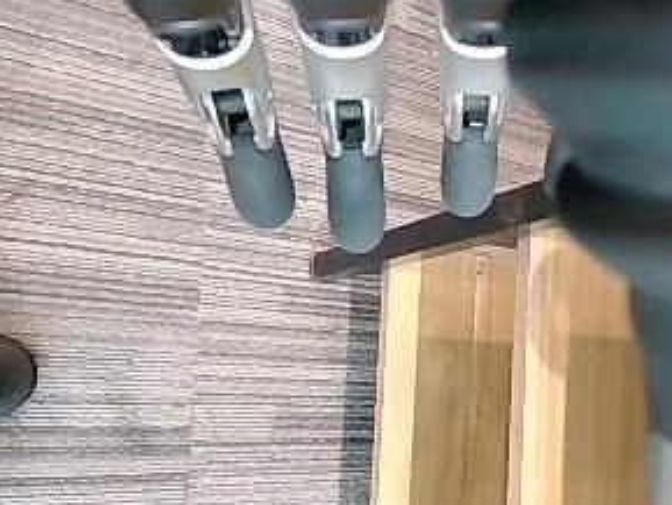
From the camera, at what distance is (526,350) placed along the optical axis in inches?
15.88

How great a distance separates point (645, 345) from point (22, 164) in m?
0.55

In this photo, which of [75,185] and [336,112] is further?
[75,185]

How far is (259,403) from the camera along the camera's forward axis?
605 millimetres

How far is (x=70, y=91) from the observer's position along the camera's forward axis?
1.869 feet

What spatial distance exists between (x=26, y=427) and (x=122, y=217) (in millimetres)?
174

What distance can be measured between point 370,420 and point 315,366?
77mm

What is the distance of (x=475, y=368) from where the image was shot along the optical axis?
1.880 ft

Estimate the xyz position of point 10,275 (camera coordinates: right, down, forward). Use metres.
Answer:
(-0.237, 0.019, 0.534)

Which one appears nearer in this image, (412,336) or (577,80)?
(577,80)

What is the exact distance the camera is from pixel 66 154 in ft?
1.84

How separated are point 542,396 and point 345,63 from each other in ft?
1.01

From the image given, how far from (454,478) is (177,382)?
0.24 metres

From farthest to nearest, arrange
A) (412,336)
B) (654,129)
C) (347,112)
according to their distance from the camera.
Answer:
(412,336) → (347,112) → (654,129)

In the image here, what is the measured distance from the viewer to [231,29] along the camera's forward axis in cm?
11.7

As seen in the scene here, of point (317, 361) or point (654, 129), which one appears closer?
point (654, 129)

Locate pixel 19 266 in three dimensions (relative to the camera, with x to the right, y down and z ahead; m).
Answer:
(-0.232, 0.012, 0.537)

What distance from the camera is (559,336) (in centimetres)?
39.5

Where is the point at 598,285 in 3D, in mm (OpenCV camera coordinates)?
(152, 19, 393)

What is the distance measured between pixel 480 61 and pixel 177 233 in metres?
0.48

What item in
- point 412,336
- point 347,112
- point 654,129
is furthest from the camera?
point 412,336

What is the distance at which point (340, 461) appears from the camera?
633 millimetres

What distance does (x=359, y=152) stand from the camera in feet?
0.53
